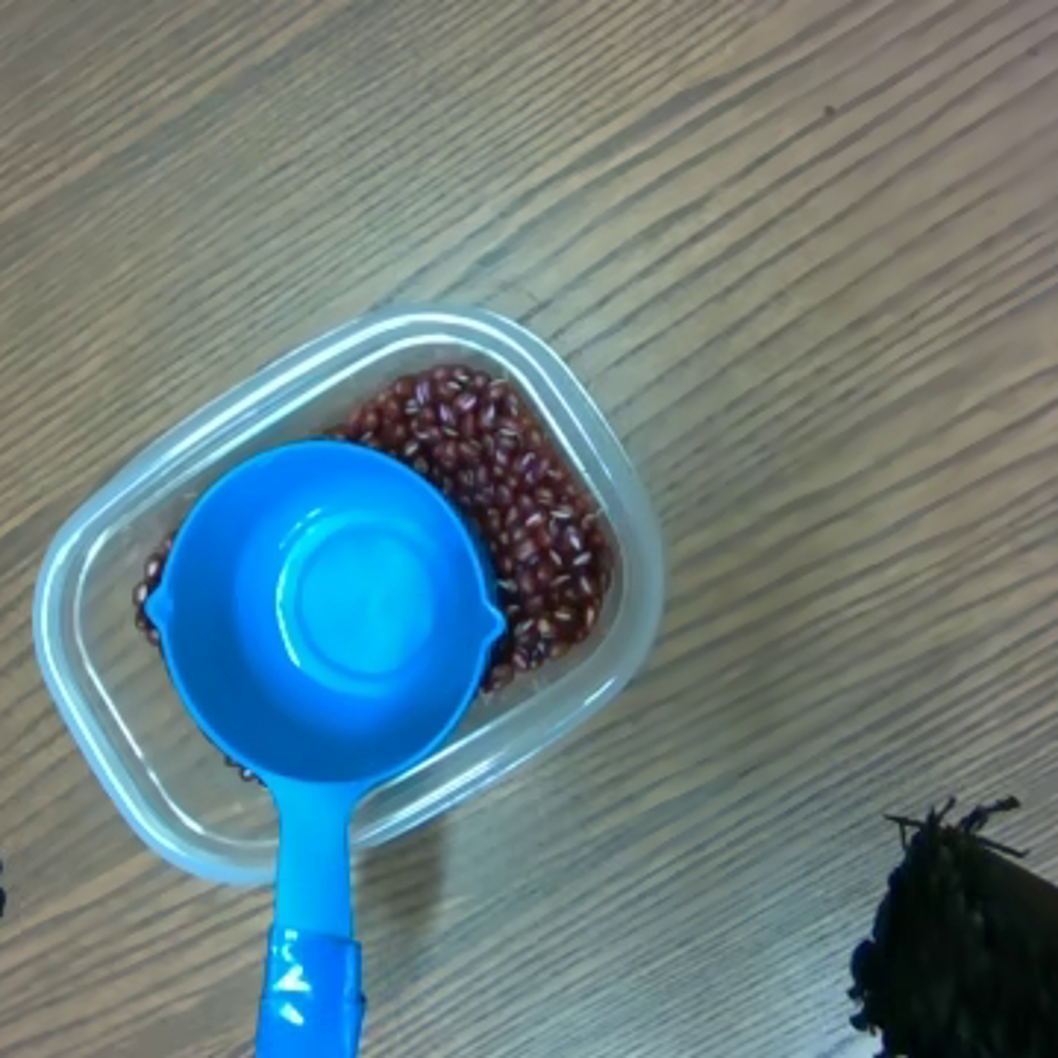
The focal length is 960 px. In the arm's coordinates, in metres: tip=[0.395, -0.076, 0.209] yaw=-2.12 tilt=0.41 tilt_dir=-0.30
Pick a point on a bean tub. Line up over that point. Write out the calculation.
Bean tub: pixel (101, 733)
Where the gripper would land: (498, 650)
Error right in the image ≈ -0.106 m
Error up in the image ≈ -0.026 m
Image right, in the arm's axes = (cos(yaw), sin(yaw)) = (cos(-2.12), sin(-2.12)) = (-0.522, -0.853)
Image up, in the arm's axes = (-sin(yaw), cos(yaw)) = (0.853, -0.522)
Move = error right × image right + error up × image up = -0.106 × (-0.522, -0.853) + (-0.026) × (0.853, -0.522) = (0.033, 0.104) m
Target = tip + move = (0.395, -0.076) + (0.033, 0.104) = (0.428, 0.028) m
Length of the move = √(0.033² + 0.104²) = 0.109 m
Lined up before the move (within 0.02 m)? 0.109 ≥ 0.02, so no
